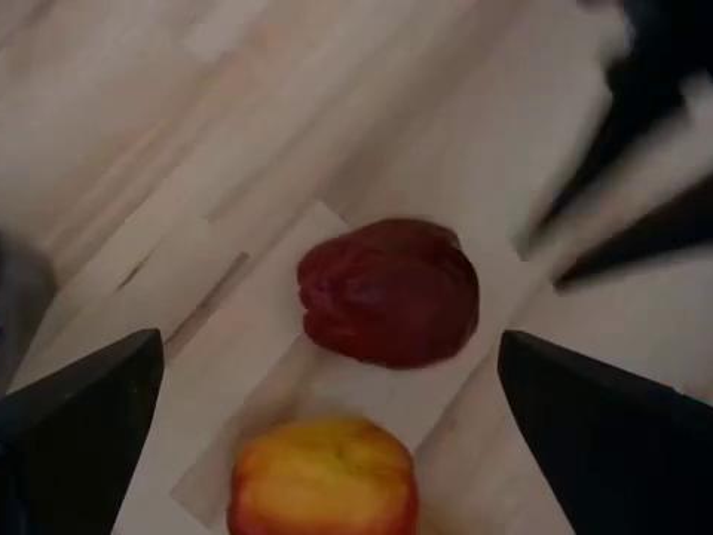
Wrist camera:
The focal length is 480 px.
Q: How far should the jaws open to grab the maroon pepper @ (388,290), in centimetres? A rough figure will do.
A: 8 centimetres
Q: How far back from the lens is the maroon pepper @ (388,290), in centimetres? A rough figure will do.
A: 21 centimetres
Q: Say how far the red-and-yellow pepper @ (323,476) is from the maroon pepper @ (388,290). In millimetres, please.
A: 84 millimetres
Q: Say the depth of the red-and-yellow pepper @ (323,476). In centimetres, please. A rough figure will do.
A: 20 centimetres
